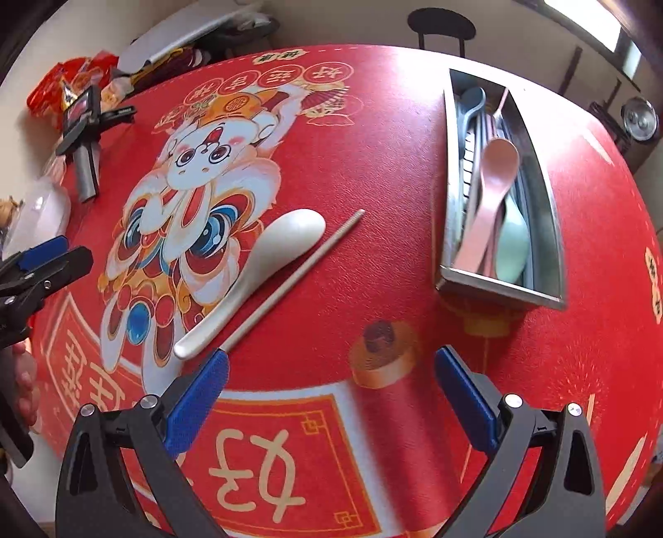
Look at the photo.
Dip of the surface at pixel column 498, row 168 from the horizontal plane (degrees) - 13°
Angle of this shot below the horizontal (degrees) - 68°
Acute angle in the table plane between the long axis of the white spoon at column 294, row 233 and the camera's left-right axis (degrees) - 44°
